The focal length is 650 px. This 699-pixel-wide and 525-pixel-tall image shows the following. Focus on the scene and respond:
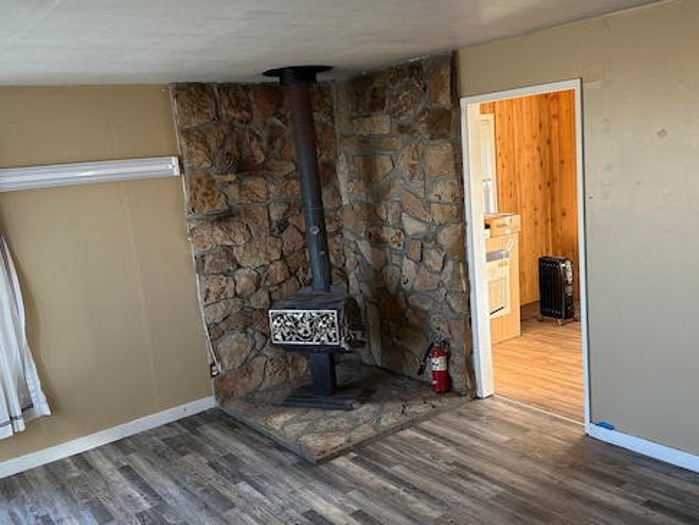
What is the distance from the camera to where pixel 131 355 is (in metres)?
4.16

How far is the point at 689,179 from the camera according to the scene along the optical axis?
9.65ft

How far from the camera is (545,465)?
10.9 feet

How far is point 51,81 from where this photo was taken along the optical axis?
3600 mm

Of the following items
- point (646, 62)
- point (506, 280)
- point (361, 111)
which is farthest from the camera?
point (506, 280)

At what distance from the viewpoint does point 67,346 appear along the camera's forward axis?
3906 millimetres

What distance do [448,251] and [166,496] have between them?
221 cm

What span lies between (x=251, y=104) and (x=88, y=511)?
2.72 m

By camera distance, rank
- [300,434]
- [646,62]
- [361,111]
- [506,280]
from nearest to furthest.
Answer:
[646,62]
[300,434]
[361,111]
[506,280]

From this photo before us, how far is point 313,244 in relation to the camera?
422 centimetres

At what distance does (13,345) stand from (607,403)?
3.32 meters

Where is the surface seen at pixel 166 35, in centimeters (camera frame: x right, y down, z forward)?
(-74, -91, 262)

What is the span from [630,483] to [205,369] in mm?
2742

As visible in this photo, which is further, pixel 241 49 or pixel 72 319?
pixel 72 319

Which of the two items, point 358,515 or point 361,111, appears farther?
point 361,111

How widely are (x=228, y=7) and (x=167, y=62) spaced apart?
120 centimetres

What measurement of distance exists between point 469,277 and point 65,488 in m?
2.68

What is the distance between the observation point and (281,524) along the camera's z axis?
9.89 ft

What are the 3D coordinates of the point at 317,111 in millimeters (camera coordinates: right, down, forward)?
(-231, -1095, 4734)

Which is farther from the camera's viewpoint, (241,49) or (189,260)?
(189,260)

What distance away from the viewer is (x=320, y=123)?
4.76m

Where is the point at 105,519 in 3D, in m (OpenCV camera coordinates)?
(-1.21, 1.28, 3.19)

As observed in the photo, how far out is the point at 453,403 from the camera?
4.20m
